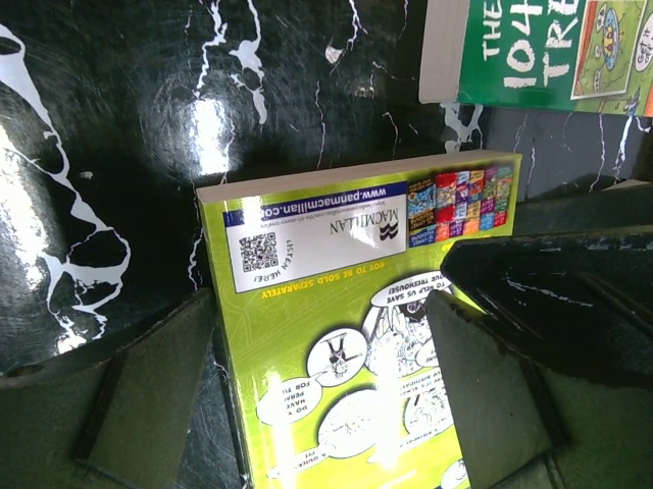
the lime-green cartoon paperback at (347, 306) z distance from camera = 15.1 centimeters.
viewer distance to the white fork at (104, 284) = Can't see any white fork.
